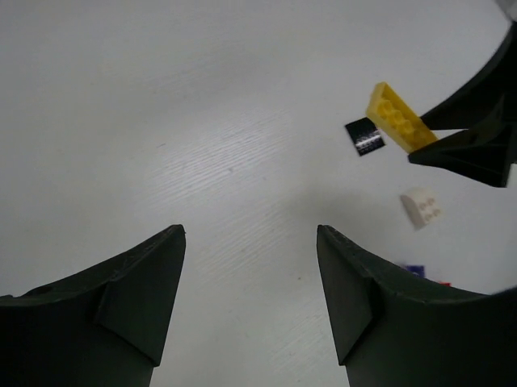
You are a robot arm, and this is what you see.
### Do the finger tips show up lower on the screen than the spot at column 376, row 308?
No.

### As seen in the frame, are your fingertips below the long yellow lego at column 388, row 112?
Yes.

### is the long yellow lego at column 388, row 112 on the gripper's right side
Yes.

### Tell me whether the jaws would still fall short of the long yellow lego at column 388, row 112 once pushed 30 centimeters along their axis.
No.

